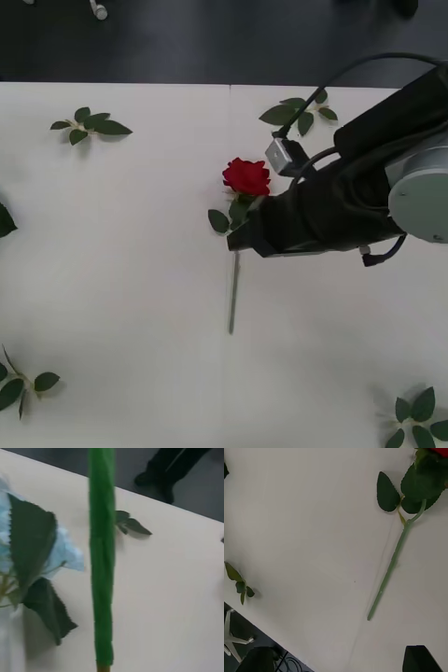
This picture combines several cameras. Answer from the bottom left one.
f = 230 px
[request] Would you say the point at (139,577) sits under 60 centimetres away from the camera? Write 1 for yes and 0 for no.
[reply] 1
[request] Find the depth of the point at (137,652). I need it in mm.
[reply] About 347 millimetres.
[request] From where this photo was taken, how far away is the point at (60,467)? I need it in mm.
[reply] About 1730 millimetres.
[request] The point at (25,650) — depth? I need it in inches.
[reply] About 10.8 inches.
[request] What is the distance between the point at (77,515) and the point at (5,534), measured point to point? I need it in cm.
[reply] About 22.6 centimetres.
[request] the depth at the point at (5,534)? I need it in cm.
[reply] About 23.2 centimetres.
